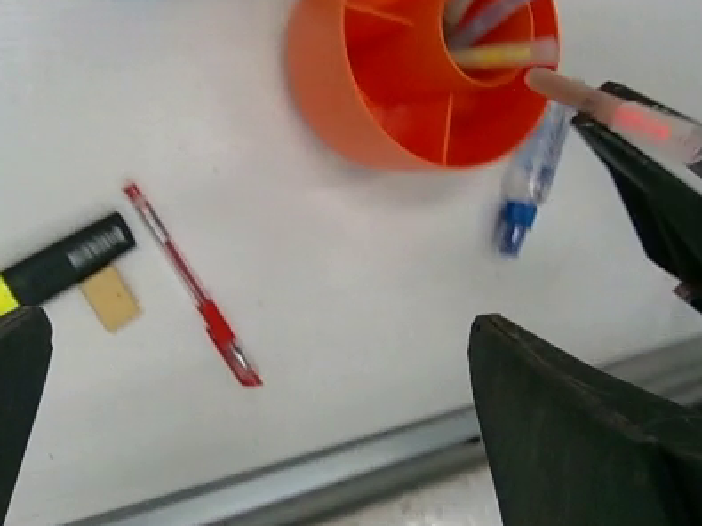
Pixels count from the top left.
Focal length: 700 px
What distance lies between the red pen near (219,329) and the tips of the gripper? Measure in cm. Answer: 28.2 cm.
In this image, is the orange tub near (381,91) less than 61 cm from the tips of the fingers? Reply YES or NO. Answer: YES.
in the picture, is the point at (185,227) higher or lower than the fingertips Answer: Higher.
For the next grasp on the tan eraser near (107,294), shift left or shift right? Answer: Left.
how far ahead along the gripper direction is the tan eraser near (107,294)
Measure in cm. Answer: 14.6 cm.
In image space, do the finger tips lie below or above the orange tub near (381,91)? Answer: Below.
